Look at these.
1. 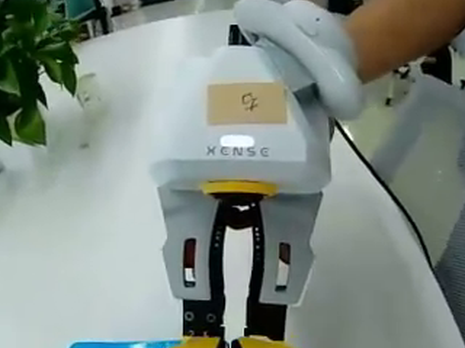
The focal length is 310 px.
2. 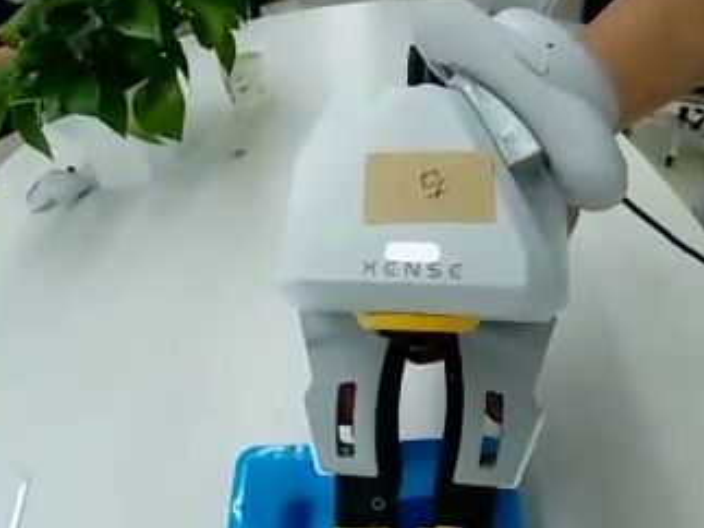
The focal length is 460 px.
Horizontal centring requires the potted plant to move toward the right.
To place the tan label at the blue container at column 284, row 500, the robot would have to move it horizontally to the left in the image.
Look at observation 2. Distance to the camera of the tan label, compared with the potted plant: closer.
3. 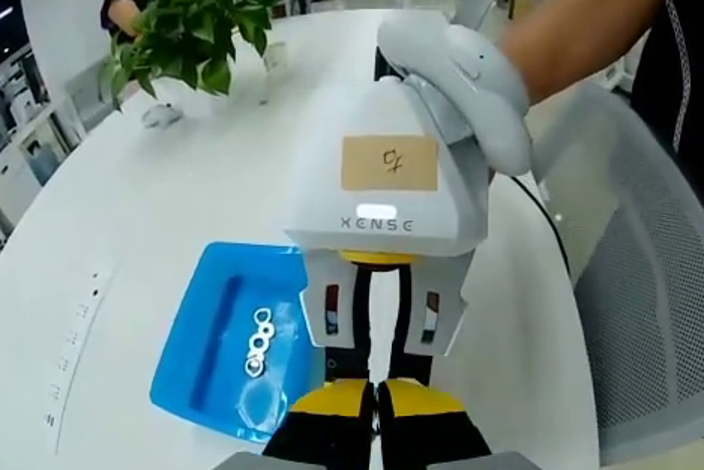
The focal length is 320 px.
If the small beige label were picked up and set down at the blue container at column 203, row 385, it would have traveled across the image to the left.
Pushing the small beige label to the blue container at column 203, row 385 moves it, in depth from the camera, farther
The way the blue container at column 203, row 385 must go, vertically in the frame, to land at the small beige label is up.
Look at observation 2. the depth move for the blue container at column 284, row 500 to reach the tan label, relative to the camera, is closer
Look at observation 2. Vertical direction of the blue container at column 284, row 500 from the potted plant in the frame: down
